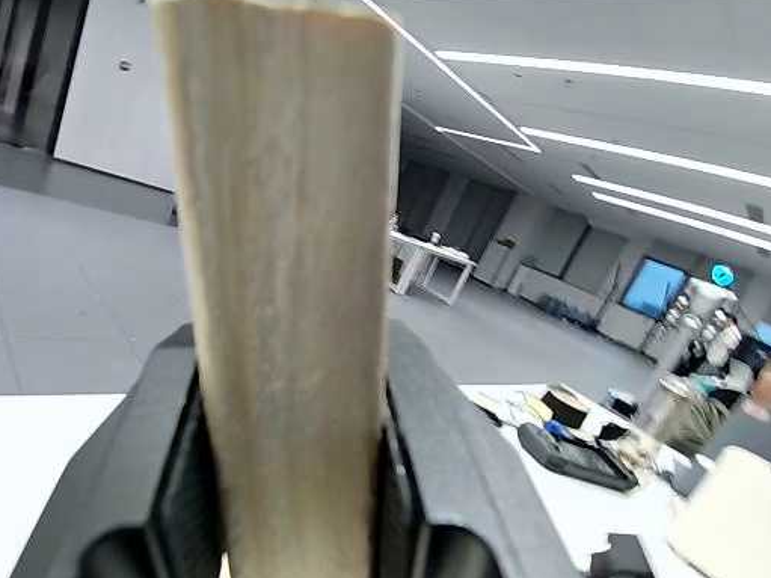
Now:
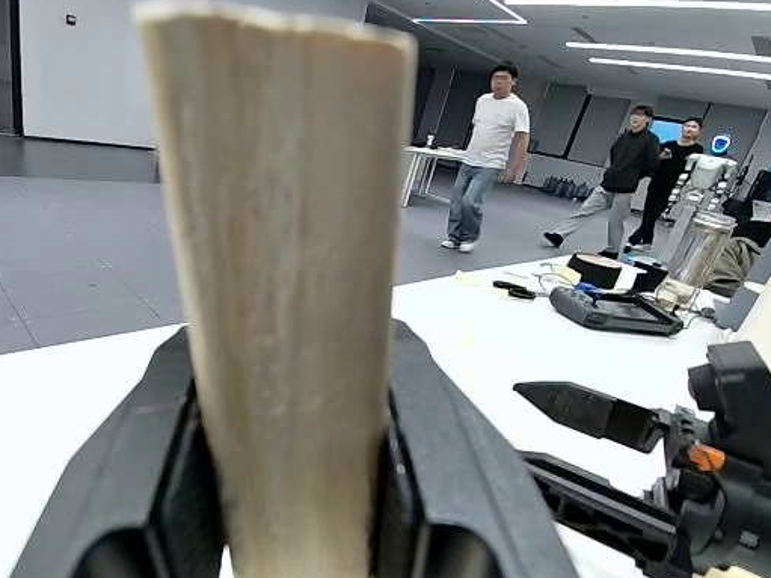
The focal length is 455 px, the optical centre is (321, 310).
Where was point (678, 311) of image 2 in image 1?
[636, 468]
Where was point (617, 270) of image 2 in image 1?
[584, 414]
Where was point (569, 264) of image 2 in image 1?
[543, 398]
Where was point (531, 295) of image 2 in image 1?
[500, 423]
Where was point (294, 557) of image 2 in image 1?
moved
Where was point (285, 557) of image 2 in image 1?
moved
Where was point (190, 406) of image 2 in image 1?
on the gripper
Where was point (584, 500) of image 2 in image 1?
out of view
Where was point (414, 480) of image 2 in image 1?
on the gripper
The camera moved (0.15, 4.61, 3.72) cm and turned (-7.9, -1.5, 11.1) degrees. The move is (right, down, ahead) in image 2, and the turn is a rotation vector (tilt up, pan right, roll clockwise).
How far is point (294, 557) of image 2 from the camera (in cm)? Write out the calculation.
Match in image 1: it moved, so can't triangulate
Depth ≈ 6.9 cm
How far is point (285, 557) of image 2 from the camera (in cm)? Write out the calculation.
Match in image 1: it moved, so can't triangulate
Depth ≈ 7.0 cm
